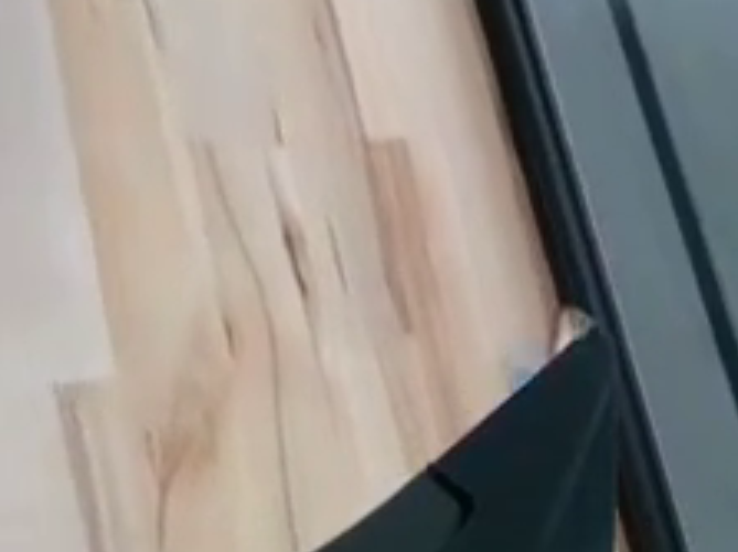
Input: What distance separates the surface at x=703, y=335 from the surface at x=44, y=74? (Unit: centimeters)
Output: Roughly 187.9 cm.
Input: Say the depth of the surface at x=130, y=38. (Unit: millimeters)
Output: Roughly 437 mm.
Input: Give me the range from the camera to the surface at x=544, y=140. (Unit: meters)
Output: Roughly 0.543 m.
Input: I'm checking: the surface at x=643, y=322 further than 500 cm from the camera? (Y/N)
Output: N.
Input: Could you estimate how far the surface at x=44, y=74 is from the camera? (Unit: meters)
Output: Roughly 0.412 m.
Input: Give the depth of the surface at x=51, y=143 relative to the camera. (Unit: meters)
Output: Roughly 0.405 m.
